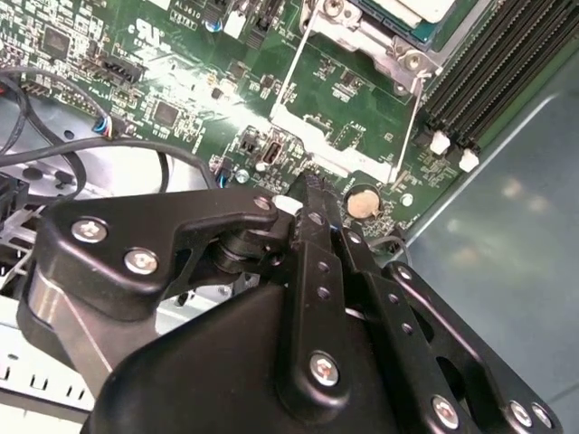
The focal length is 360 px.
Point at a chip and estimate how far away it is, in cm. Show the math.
Position in the image: (55, 42)
Edge pixels: (42, 40), (69, 46)
Span in the image = √((69 - 42)² + (46 - 40)²) = 28 px
True span ≈ 1.2 cm
Distance = focal length · true span / span in the image = 360 · 1.2 / 28 = 15.4 cm
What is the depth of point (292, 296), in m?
0.080
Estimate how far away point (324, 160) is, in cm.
20.0
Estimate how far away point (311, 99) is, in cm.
18.6
